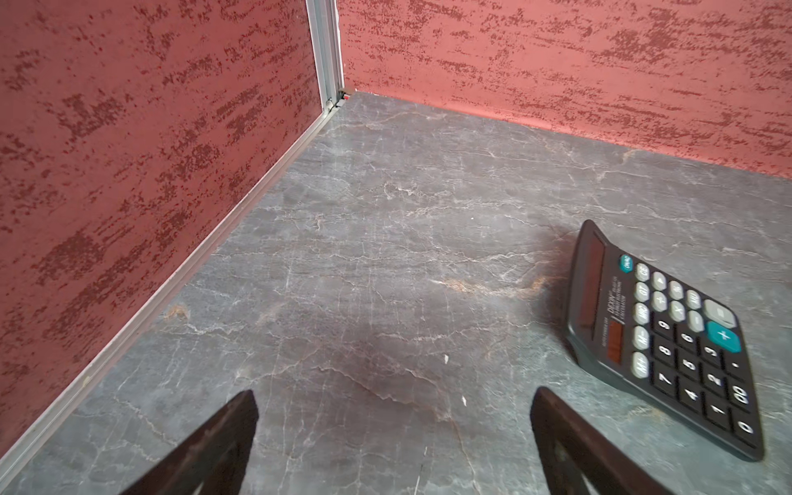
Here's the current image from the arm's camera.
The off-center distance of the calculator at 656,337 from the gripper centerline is 20 cm right.
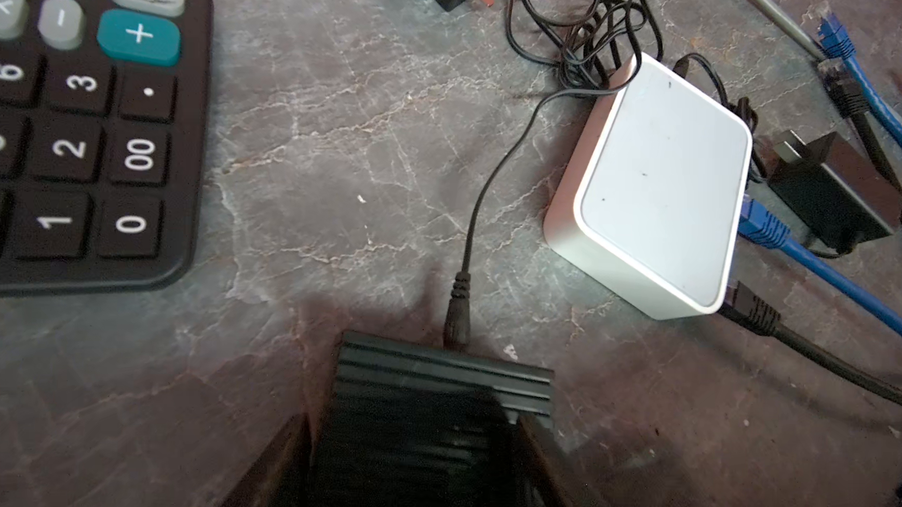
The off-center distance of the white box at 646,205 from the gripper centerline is 10 cm right.
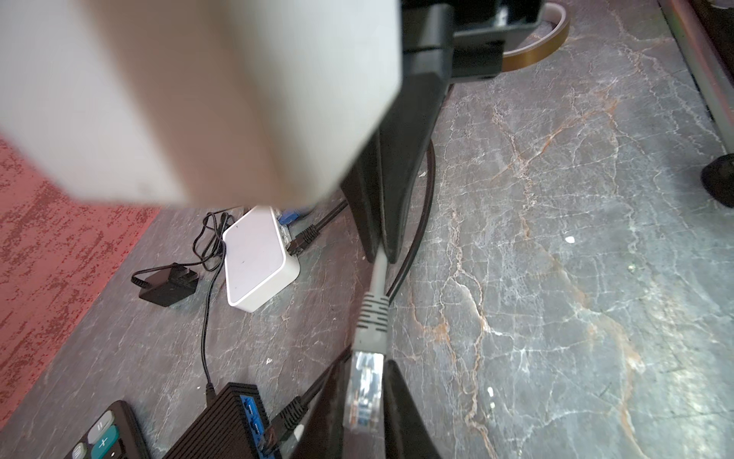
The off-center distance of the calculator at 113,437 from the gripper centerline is 22 cm left.
